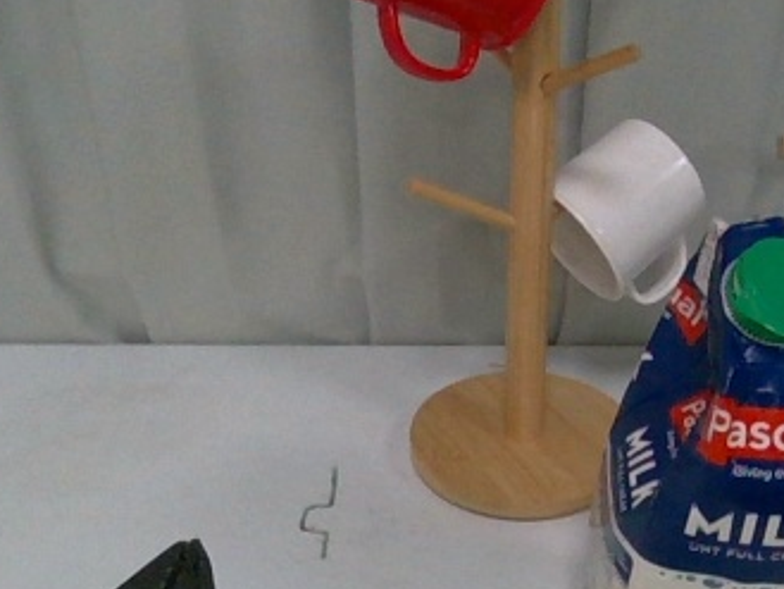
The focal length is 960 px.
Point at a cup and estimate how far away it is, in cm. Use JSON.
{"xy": [627, 199], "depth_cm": 46.3}
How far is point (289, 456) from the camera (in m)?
0.53
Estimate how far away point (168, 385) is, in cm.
59.3
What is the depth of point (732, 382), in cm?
27.4
